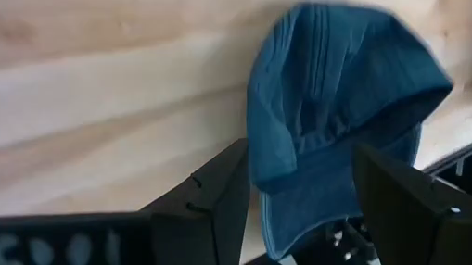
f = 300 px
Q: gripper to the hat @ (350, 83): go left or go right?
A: Easy: right.
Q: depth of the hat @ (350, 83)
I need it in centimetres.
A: 27.1 cm or so.
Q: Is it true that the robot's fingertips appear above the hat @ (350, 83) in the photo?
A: No.
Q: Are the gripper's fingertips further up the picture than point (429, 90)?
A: No.
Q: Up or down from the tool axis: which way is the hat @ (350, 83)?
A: It's down in the gripper's frame.
